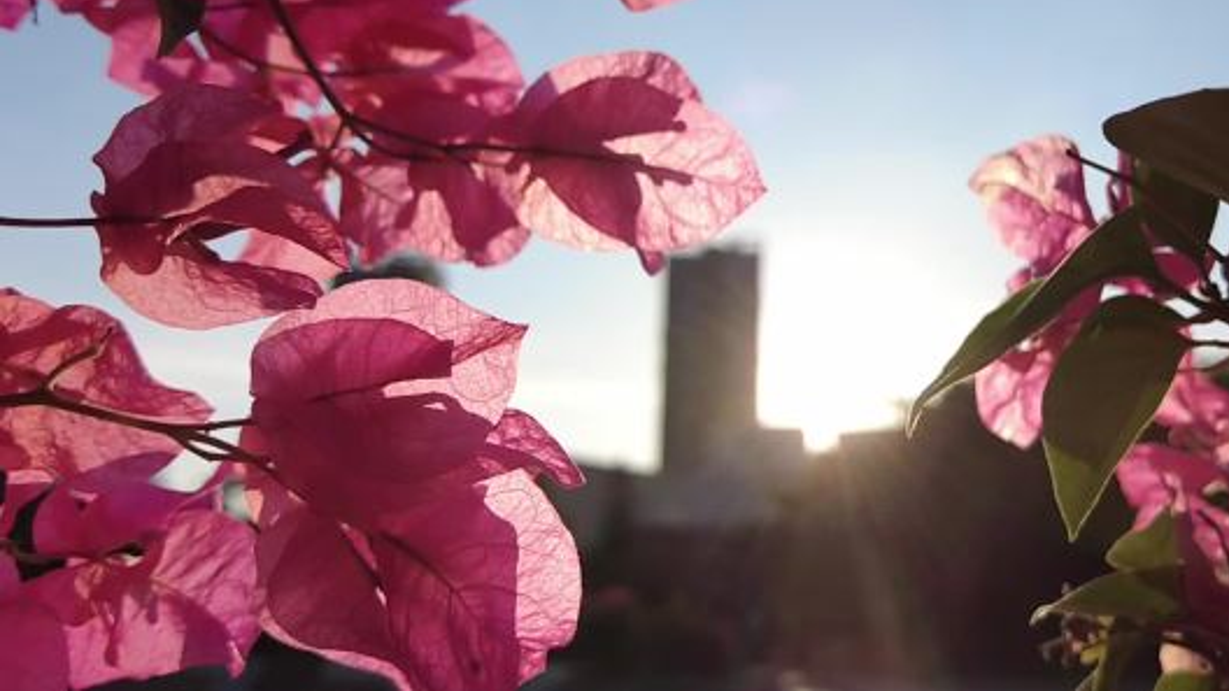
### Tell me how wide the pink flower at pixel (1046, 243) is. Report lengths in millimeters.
36 millimeters.

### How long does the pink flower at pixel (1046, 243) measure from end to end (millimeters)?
59 millimeters.

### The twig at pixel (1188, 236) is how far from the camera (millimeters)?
339 millimeters.

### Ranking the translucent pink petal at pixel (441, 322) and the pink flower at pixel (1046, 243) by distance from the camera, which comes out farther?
The pink flower.

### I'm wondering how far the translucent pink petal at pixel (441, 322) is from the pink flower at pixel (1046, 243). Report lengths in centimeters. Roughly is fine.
14 centimeters.

